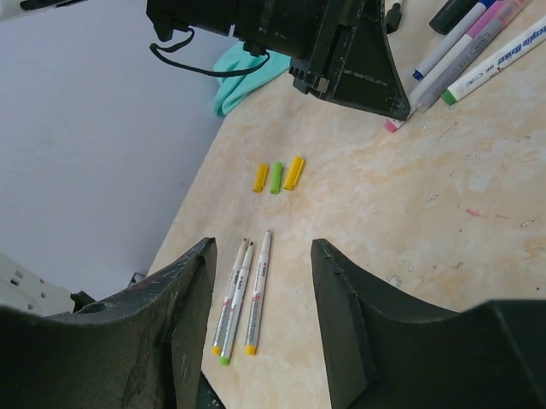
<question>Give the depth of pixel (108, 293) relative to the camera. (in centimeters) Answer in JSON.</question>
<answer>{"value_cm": 67.8}</answer>
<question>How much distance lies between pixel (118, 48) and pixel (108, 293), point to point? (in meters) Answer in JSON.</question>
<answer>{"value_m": 0.487}</answer>
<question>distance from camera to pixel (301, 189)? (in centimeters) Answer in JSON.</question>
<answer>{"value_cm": 36.6}</answer>
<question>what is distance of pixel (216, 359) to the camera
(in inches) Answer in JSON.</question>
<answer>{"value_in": 13.8}</answer>
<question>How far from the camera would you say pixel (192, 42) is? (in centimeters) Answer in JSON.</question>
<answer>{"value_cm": 70.8}</answer>
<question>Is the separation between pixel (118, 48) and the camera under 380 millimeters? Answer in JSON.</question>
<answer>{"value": false}</answer>
